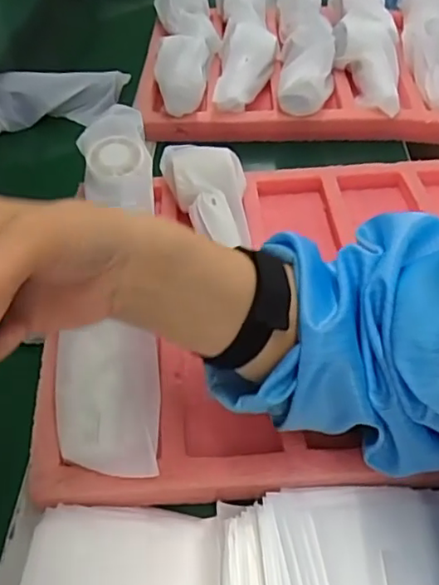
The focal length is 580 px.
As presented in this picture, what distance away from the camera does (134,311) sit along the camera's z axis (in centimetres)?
29.9

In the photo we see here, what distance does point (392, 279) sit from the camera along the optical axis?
34.2 centimetres

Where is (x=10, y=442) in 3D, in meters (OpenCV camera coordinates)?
(-0.145, 0.104, 0.403)

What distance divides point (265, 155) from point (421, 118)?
0.594 ft

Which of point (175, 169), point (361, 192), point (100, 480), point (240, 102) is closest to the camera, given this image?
point (100, 480)

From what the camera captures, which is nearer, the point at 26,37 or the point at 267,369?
the point at 267,369

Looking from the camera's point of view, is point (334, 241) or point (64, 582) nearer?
point (64, 582)

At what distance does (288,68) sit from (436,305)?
49.3 centimetres

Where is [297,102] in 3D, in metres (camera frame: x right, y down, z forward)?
(0.088, -0.215, 0.653)

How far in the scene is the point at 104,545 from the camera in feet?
1.187

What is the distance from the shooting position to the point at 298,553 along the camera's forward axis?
1.176 ft

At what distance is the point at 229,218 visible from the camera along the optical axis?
1.691 feet

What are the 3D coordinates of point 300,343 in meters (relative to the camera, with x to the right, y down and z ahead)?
(0.046, 0.029, 0.331)

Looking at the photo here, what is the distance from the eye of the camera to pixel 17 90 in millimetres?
684

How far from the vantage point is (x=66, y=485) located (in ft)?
1.229

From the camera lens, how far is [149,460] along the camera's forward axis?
382 mm

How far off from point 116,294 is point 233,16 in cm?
61.2

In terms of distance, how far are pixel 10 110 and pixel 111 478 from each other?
500 mm

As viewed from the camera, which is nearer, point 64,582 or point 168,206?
point 64,582

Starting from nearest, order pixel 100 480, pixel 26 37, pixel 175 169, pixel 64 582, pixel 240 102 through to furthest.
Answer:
pixel 64 582 → pixel 100 480 → pixel 175 169 → pixel 240 102 → pixel 26 37

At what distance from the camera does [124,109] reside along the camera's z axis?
565mm

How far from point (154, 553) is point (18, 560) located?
8.9 cm

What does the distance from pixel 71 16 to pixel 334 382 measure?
97.7 centimetres
